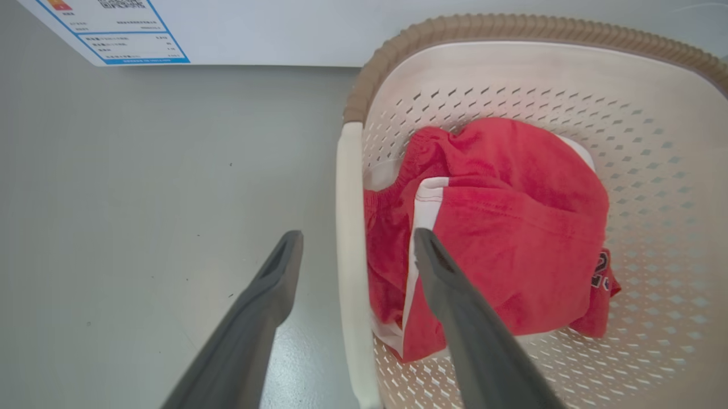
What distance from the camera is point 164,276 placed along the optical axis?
0.723 ft

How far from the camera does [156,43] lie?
194mm

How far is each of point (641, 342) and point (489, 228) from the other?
181 mm

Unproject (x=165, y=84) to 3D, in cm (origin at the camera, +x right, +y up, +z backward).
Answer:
(-17.3, 11.7, -23.8)

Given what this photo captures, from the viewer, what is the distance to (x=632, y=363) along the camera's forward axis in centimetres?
20.7

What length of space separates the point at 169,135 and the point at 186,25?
0.091m

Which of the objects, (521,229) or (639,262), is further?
(639,262)

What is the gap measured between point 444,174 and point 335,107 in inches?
4.91

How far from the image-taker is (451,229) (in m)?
0.194

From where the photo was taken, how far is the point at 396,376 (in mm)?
190

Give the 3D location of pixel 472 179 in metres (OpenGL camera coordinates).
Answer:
(0.077, 0.027, -0.196)

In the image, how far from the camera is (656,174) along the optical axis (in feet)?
0.730

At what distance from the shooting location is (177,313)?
0.719 ft

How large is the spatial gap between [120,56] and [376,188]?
223 mm

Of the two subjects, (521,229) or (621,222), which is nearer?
(521,229)

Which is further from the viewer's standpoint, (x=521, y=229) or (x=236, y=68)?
(x=236, y=68)

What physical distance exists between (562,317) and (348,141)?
209 mm

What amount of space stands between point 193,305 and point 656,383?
35.3 cm

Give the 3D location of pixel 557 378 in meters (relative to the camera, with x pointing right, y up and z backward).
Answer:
(0.147, -0.123, -0.205)

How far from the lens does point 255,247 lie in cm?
23.5

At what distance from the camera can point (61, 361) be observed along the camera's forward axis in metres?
0.200
